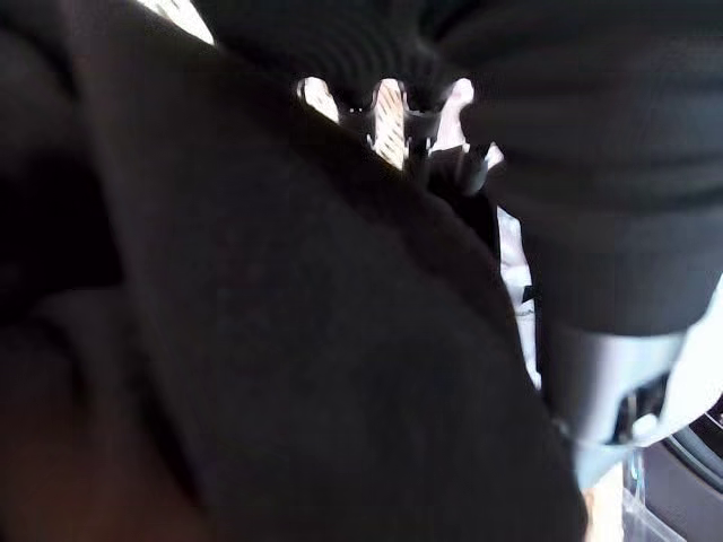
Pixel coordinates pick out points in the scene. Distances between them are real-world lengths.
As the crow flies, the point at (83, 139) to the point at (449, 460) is 10.6 cm.
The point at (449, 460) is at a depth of 6.2 cm.
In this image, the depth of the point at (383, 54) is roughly 6.8 cm.
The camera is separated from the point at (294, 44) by 6.9 cm.
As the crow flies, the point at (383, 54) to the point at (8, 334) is 8.8 cm.
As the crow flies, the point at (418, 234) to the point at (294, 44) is 4.5 cm.
